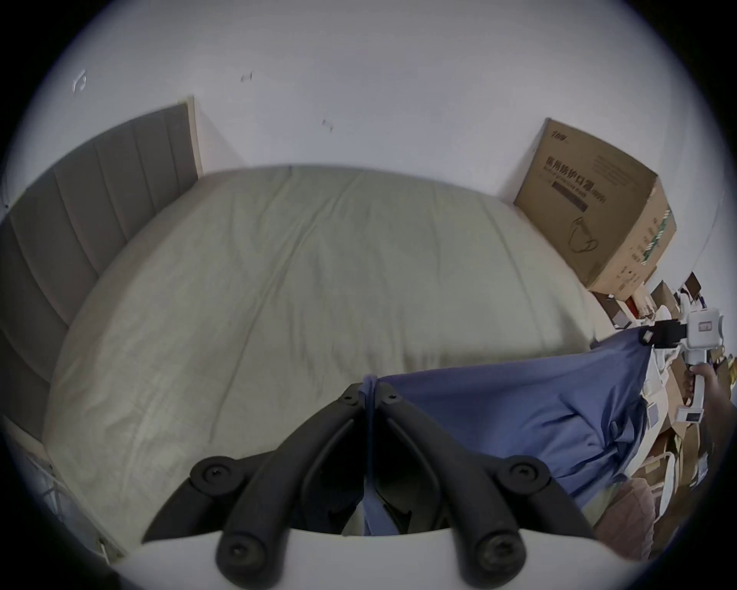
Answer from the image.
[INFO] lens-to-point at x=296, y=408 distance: 22cm
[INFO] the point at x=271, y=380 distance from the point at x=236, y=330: 9cm
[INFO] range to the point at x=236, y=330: 27cm
